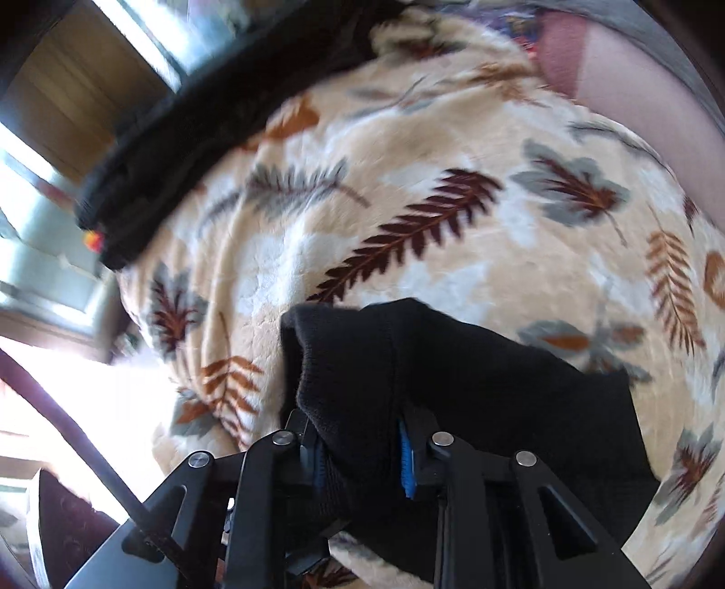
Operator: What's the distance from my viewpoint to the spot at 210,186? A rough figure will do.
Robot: 316 millimeters
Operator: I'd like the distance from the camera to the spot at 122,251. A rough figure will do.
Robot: 320 millimeters
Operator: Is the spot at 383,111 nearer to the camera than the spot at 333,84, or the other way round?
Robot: The spot at 383,111
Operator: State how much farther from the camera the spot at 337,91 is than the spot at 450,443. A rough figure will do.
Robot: 253 millimeters
